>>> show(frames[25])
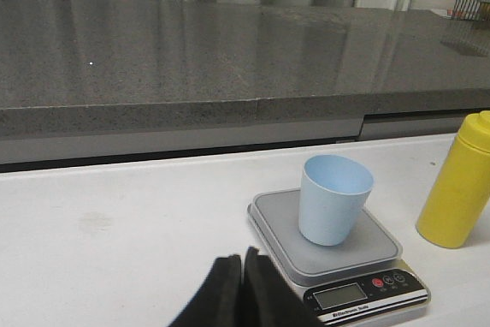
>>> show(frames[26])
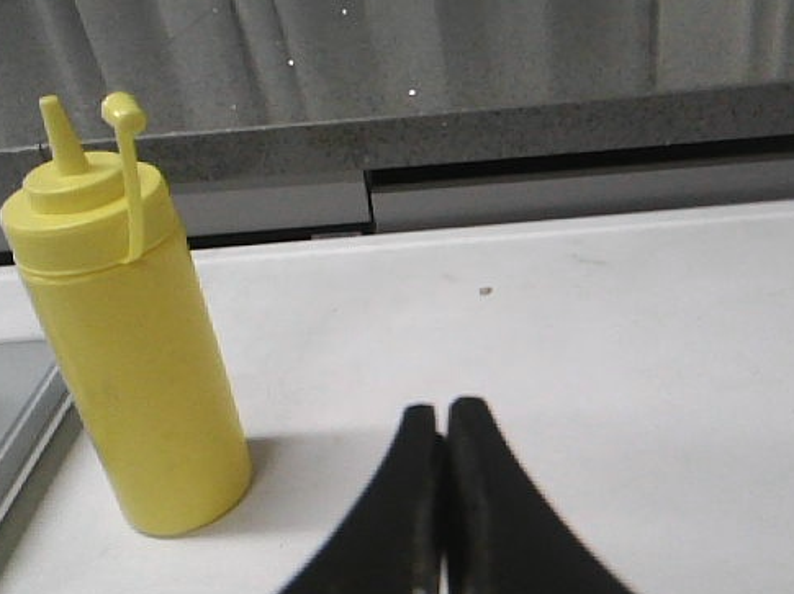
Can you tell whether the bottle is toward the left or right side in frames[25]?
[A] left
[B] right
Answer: B
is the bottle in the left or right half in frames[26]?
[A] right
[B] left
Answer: B
